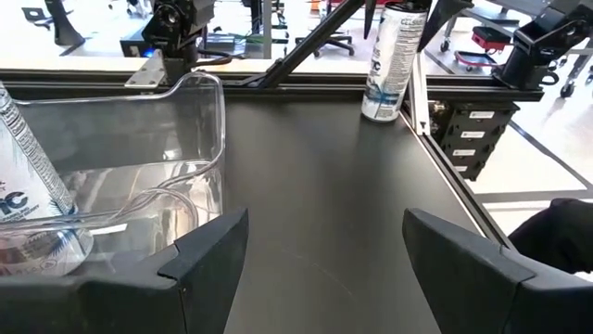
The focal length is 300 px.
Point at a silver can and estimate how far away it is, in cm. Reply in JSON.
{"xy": [402, 22], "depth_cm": 37.6}
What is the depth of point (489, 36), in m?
2.72
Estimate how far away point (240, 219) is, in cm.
9.4
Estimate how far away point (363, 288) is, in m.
0.25
